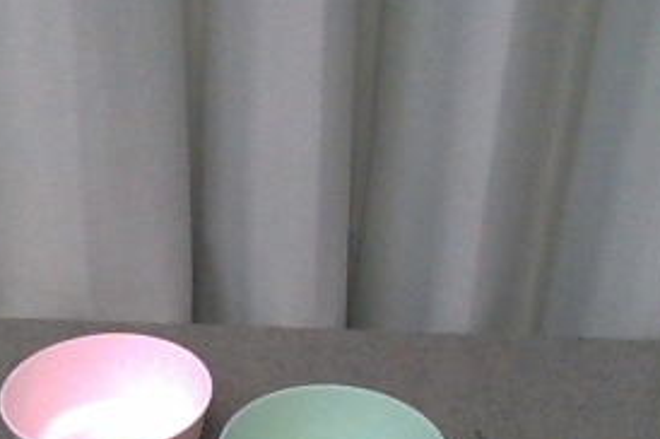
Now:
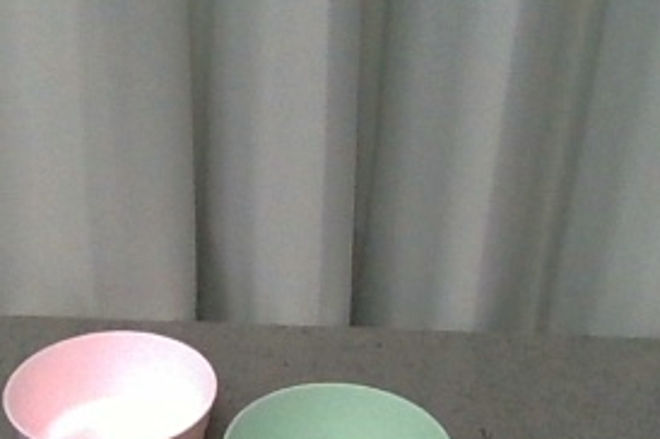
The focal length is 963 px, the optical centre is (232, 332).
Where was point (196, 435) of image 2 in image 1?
[191, 437]
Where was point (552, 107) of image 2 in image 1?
[547, 109]
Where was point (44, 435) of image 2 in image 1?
[40, 437]
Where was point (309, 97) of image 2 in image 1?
[304, 100]
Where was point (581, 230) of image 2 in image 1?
[576, 232]
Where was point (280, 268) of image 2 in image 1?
[276, 271]
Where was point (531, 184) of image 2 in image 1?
[525, 186]
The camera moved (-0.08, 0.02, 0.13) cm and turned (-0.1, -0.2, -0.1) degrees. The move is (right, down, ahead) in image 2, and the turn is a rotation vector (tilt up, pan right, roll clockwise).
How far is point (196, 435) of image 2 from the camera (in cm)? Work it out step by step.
Match in image 1: (191, 437)
Lens distortion: small
Without the rotation = (191, 437) rotated by (0.1, 0.2, 0.1) degrees = (194, 435)
Shift in x = 194 − 196 = -2 px, too small to triangulate
Depth ≈ 52.7 cm
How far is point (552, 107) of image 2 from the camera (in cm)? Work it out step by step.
Match in image 1: (547, 109)
Lens distortion: small
Without the rotation = (547, 109) rotated by (0.1, 0.2, 0.1) degrees = (551, 108)
Shift in x = 551 − 552 = -1 px, too small to triangulate
Depth ≈ 65.0 cm
